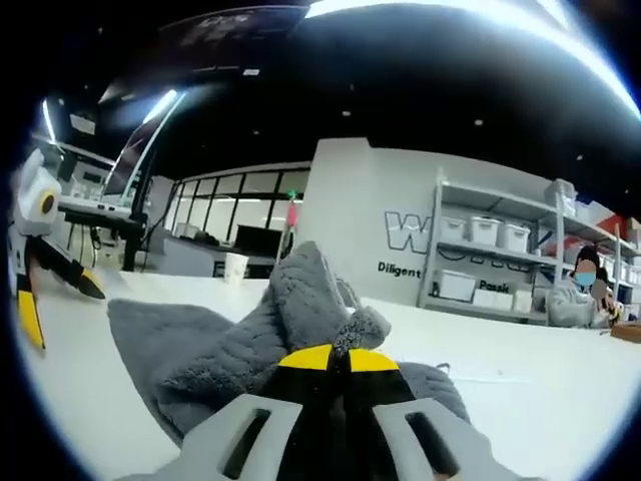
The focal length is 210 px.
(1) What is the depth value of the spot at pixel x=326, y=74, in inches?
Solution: Around 64.1 inches.
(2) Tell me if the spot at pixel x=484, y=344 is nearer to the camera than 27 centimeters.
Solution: No
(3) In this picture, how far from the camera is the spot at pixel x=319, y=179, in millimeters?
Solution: 2797 millimeters, roughly.
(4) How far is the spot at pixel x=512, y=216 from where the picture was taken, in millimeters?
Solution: That's 1946 millimeters.
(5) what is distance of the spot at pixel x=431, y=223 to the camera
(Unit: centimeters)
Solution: The depth is 236.7 centimeters.
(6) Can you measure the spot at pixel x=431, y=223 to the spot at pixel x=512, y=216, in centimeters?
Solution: Around 115.9 centimeters, point to point.
